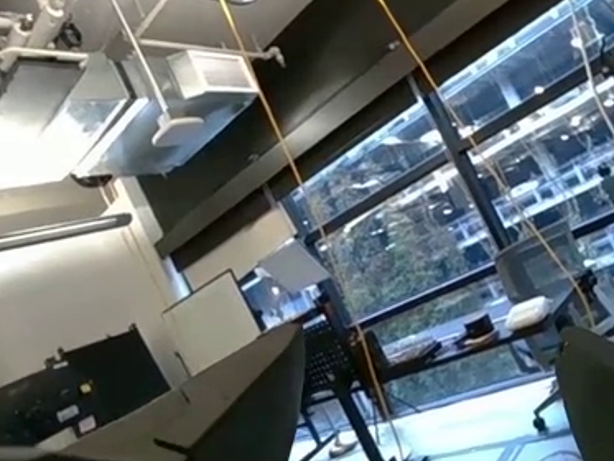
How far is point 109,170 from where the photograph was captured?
379.4 centimetres

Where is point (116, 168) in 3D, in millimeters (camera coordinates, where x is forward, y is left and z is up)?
(3812, 1284, 413)

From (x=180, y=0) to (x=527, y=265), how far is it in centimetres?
231.3

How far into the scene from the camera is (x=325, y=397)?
2405 mm

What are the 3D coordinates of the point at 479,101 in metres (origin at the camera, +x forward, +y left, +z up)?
(3.049, -1.009, 0.751)

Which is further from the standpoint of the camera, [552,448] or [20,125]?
[20,125]

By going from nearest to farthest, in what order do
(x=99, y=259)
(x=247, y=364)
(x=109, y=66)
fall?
(x=247, y=364) → (x=109, y=66) → (x=99, y=259)

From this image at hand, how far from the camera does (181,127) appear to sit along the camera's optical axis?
3585 millimetres

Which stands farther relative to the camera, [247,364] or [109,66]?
[109,66]

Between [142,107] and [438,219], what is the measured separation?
1.860 meters

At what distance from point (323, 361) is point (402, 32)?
1.939 meters

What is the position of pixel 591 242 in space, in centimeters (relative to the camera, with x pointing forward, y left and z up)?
(281.5, -159.0, -6.7)

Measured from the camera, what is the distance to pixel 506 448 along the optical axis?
256.7cm

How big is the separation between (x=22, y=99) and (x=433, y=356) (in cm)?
228.9

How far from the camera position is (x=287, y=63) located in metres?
3.583

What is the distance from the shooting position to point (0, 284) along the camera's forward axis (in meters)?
3.715

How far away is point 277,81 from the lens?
364.8cm

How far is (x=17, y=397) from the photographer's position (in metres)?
2.843

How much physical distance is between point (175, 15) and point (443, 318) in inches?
94.37

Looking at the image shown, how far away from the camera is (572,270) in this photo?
2.416 m

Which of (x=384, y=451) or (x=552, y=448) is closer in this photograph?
(x=552, y=448)

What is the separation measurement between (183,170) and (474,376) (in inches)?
103.69

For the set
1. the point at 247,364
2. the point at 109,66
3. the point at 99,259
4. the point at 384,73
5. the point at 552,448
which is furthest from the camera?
the point at 99,259
